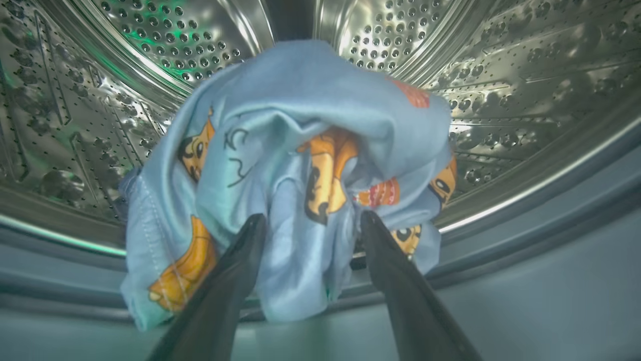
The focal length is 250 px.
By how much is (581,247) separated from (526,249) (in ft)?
0.065

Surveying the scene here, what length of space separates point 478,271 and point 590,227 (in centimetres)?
4.9

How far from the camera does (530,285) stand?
4.11 inches

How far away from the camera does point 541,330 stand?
0.095m

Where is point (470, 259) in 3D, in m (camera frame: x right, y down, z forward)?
(0.079, 0.044, 0.126)

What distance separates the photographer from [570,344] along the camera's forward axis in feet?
0.287

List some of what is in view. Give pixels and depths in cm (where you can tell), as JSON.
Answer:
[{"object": "perforated steel drum", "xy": [501, 50]}, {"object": "gasket", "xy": [526, 240], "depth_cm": 11.3}]

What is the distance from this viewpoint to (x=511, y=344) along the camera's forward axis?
9.9cm

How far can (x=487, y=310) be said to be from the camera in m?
0.109

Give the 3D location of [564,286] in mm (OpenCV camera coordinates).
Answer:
(102, 47, 96)

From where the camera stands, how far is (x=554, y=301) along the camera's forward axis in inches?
3.80

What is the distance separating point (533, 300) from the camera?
0.332 feet

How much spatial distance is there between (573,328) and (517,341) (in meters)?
0.021

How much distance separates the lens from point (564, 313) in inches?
3.65
